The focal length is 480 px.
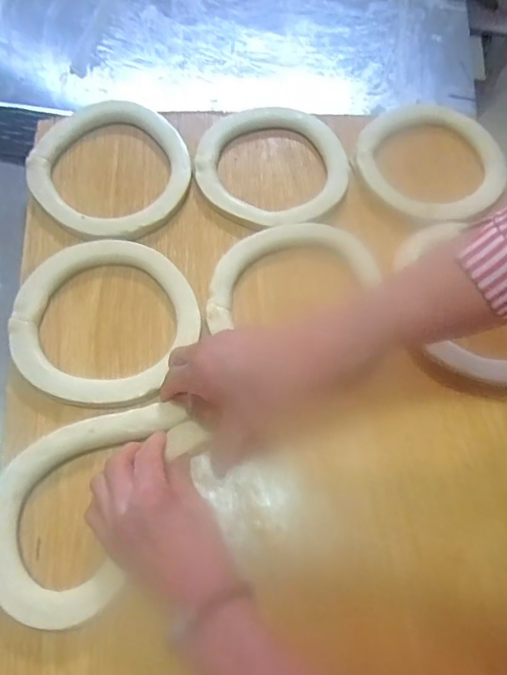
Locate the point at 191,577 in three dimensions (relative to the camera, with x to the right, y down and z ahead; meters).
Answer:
(-0.039, 0.149, 0.300)

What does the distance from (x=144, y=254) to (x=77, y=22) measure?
18.02 inches

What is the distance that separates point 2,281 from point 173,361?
0.23m

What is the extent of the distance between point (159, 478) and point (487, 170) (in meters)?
0.49

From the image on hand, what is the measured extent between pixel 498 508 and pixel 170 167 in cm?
45.9

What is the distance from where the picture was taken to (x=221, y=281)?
0.47m

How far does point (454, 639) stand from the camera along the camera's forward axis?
35.1 centimetres

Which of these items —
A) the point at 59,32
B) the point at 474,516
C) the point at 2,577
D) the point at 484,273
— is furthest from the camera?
the point at 59,32

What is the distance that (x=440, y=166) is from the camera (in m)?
0.57

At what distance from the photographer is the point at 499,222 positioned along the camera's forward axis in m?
0.31

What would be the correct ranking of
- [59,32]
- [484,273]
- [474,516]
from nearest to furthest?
[484,273] < [474,516] < [59,32]

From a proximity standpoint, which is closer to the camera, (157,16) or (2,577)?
(2,577)

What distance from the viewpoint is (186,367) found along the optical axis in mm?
373

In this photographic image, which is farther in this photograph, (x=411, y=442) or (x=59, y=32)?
(x=59, y=32)

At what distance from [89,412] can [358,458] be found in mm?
235

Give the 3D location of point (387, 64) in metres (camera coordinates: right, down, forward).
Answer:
(0.184, -0.375, 0.664)

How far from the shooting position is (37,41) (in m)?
0.68

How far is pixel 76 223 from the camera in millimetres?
491

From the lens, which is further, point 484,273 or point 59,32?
point 59,32

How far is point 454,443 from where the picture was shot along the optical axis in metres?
0.41

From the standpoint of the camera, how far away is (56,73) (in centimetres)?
65.5

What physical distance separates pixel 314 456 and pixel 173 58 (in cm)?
59.1

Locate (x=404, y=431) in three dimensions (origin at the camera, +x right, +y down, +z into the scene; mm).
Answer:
(130, 81, 416)
